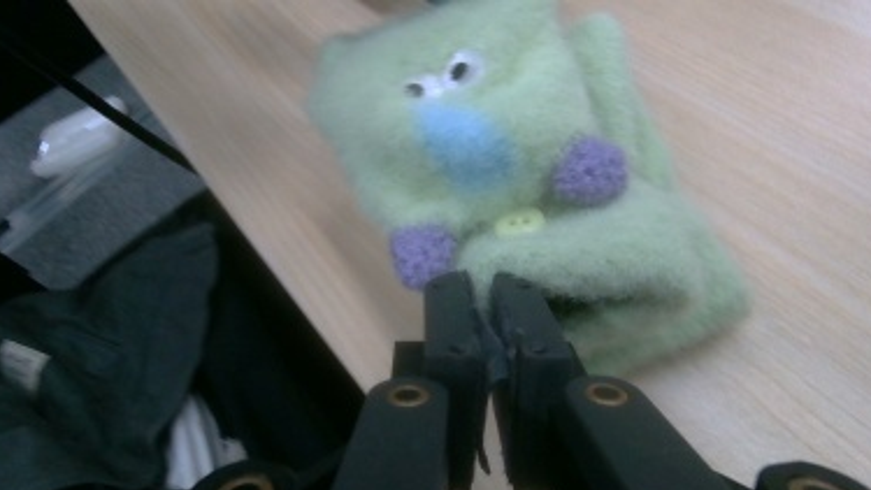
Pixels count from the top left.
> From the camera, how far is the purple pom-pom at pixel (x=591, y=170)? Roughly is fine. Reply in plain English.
It's 9 cm away.
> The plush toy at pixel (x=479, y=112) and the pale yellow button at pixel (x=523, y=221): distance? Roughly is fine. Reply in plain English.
Roughly 2 cm in a straight line.
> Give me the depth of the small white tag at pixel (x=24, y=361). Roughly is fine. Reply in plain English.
Close to 27 cm.
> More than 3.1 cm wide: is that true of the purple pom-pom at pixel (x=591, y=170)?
No
